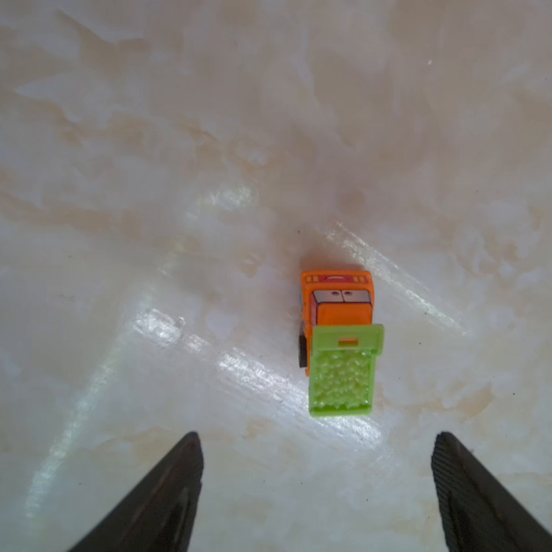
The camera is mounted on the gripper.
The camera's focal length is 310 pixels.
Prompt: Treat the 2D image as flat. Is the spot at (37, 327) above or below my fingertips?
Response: above

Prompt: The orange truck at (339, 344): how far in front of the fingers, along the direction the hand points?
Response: ~2.5 cm

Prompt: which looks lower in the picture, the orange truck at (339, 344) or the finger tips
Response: the finger tips

